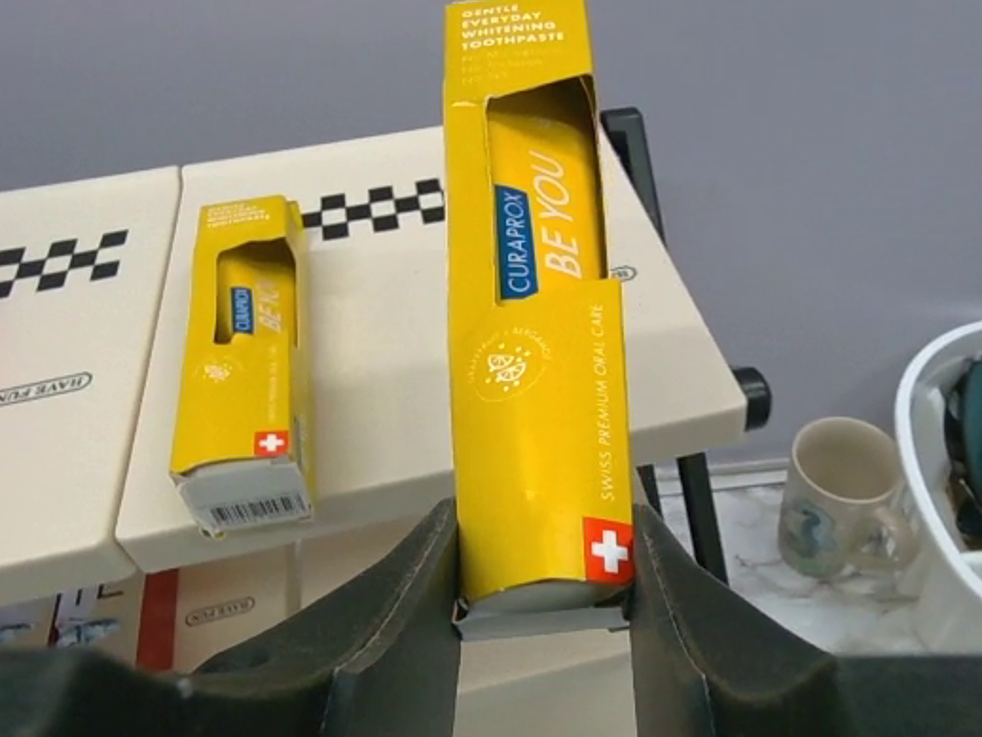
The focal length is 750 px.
in the frame, does the mug at x=842, y=520 sit left or right of the yellow toothpaste carton at x=241, y=449?
Right.

Is the mug at x=842, y=520 less than 20 cm wide from edge to edge? Write 1 for yes and 0 for no.
1

If the robot picked up the mug at x=842, y=520 and carried it to the yellow toothpaste carton at x=241, y=449, would that object end up farther from the camera or closer to it than where it started?
Closer.

